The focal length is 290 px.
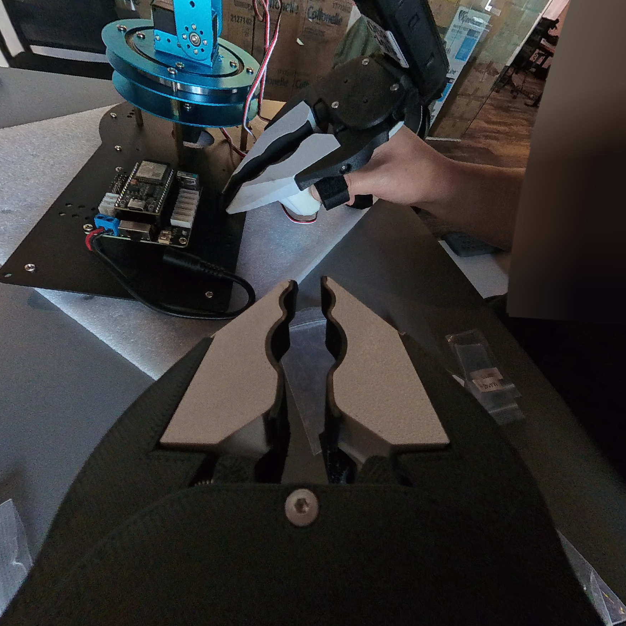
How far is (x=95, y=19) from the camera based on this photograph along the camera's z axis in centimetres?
146.0

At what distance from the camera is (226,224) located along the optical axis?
23.5 centimetres

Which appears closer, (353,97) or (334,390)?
(334,390)

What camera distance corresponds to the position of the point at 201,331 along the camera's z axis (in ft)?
0.620

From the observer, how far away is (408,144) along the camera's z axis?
0.240m

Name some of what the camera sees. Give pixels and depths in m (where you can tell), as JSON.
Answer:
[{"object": "clear plastic bag", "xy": [305, 373]}, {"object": "black base plate", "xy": [61, 254], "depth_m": 0.182}, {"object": "barrel plug", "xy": [191, 262], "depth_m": 0.189}, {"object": "circuit board", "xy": [146, 202], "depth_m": 0.185}, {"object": "white foam sheet", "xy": [24, 173], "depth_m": 0.218}, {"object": "blue metal turntable", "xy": [180, 73], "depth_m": 0.208}]

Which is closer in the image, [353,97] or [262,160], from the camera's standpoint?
[353,97]

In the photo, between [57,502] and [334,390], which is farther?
[57,502]

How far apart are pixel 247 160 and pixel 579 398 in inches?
12.95

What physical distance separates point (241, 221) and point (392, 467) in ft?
0.743

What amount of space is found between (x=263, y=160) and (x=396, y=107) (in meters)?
0.105

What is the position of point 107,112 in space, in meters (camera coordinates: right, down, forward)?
(-0.200, -0.195, 0.273)

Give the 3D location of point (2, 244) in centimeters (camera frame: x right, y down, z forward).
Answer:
(-20.2, -4.5, 18.4)

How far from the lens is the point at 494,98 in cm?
467.8

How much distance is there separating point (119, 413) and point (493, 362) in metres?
0.271

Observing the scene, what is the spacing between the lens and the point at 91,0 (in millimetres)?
1413

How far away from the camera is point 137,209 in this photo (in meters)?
0.178

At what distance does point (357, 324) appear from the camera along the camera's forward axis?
0.332ft
